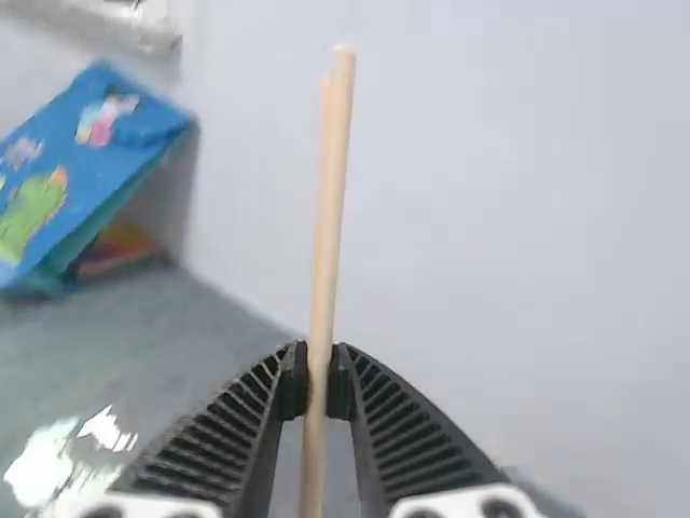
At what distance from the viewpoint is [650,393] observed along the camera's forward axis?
1.328 ft

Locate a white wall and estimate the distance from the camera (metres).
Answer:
(518, 162), 0.404 metres

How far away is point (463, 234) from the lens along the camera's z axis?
17.59 inches

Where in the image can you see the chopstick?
[326,206]

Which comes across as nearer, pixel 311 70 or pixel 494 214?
pixel 494 214

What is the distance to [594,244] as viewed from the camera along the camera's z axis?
39.3 cm

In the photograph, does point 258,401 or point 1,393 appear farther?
point 1,393

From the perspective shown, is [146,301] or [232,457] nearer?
[232,457]

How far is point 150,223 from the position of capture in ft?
2.207

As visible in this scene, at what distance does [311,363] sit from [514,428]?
41.3 cm

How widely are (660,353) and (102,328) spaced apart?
49.8cm

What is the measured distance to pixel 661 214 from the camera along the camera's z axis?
364 mm

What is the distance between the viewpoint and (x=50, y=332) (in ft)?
1.488

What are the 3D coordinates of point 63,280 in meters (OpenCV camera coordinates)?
(-0.311, 0.022, 0.519)

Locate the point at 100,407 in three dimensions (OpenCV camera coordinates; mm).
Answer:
(-209, 121, 400)

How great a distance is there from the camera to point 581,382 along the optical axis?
43.1 centimetres

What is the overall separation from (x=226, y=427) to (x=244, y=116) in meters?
0.496

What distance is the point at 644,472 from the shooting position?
0.425 m

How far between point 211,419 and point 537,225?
370mm
